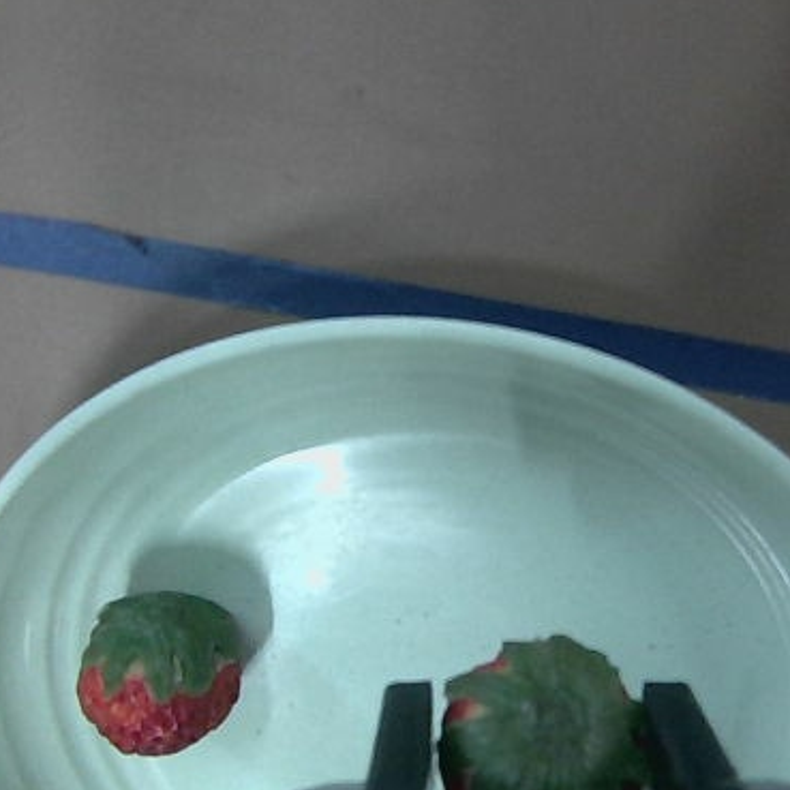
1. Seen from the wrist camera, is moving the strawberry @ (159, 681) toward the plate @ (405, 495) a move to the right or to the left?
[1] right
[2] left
[1]
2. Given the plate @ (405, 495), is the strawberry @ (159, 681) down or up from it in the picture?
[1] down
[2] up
[1]
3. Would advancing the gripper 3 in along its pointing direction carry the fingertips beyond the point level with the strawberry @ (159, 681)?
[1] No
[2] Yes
[2]
